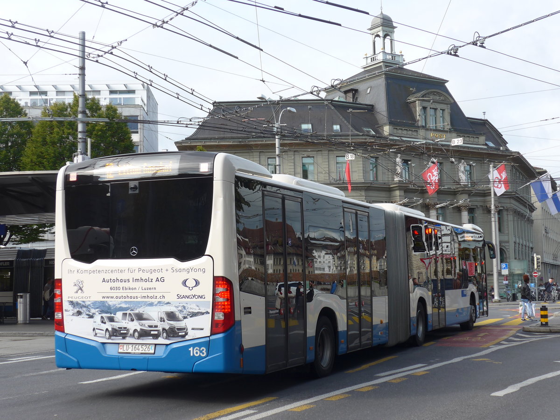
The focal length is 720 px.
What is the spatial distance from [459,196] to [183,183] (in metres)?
61.5

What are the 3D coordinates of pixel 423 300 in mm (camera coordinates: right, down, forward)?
(3284, 2084, 16625)

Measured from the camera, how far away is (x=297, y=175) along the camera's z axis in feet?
193

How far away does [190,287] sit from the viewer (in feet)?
27.8

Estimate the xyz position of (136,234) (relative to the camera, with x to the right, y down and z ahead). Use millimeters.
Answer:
(-1761, 305, 8859)

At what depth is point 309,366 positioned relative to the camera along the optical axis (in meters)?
10.7

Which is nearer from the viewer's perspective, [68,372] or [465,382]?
[465,382]

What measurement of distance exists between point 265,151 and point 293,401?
52.9 m

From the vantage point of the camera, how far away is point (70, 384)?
1055 centimetres

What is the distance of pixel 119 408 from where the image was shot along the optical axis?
8.49 m

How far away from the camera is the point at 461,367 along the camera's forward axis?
1212 centimetres

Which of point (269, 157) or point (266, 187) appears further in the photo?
point (269, 157)

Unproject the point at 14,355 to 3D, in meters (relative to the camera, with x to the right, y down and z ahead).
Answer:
(-5.71, 3.13, 15.55)

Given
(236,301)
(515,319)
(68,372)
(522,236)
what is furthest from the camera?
(522,236)

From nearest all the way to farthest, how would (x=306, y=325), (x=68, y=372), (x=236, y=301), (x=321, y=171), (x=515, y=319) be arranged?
1. (x=236, y=301)
2. (x=306, y=325)
3. (x=68, y=372)
4. (x=515, y=319)
5. (x=321, y=171)

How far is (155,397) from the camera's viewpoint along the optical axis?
30.2 feet

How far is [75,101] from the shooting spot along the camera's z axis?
43.0 metres

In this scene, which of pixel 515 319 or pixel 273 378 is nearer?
pixel 273 378

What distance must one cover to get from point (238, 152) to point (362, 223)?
48.4 metres

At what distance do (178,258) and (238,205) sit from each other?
0.96 meters

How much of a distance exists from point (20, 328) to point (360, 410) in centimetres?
1868

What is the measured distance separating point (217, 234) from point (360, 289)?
188 inches

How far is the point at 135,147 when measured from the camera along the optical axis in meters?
78.9
